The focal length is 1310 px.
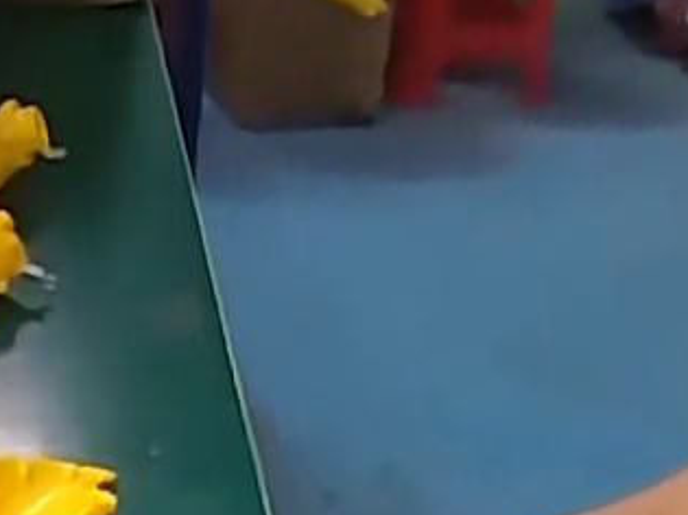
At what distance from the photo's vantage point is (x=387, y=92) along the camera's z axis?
2767 millimetres

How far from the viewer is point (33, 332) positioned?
567 millimetres

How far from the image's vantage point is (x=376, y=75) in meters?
2.693

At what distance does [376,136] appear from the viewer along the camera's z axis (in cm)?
278.8

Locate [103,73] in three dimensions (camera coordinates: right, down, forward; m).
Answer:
(-0.195, -0.151, 1.060)

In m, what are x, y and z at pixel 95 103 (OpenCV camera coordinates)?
(-0.205, -0.128, 1.076)

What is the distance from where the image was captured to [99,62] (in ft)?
3.430

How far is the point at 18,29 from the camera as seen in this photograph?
905 mm

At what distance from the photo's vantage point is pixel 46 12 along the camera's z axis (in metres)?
0.926

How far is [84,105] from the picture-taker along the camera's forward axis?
1.068m

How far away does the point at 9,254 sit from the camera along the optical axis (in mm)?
576
